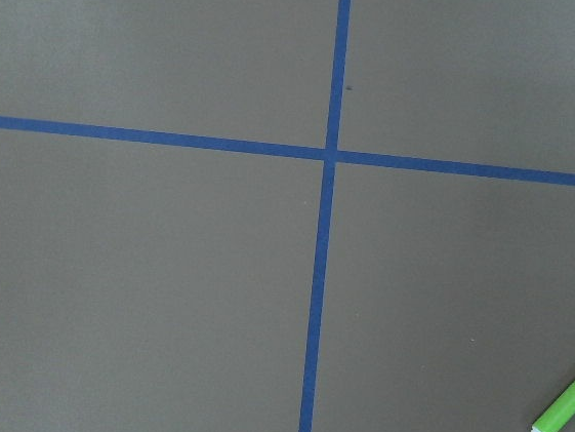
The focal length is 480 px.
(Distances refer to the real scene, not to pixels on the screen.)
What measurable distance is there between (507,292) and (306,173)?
0.636 ft

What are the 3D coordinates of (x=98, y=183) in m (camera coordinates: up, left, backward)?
(0.027, 0.157, -0.400)

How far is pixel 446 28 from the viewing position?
16.11 inches

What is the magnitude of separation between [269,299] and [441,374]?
0.505 ft

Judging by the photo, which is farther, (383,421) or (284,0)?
(284,0)

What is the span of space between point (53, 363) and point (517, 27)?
48.1 centimetres

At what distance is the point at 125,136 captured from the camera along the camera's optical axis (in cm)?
40.3

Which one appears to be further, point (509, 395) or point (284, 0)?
point (284, 0)

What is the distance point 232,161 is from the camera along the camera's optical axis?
1.315 ft

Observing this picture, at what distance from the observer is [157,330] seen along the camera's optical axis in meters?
0.390

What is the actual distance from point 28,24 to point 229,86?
180 millimetres

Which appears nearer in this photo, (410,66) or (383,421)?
(383,421)

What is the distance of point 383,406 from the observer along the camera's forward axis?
38.3 centimetres

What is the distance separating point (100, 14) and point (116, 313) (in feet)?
0.830

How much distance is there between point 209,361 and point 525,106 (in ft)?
1.117

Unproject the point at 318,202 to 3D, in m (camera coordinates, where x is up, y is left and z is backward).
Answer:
(0.011, -0.026, -0.397)

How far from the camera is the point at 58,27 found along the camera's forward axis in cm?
41.2

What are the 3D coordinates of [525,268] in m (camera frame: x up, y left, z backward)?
(-0.044, -0.198, -0.392)

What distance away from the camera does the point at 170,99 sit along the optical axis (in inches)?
15.96

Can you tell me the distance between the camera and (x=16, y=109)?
406 millimetres

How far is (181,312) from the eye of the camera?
0.391 meters
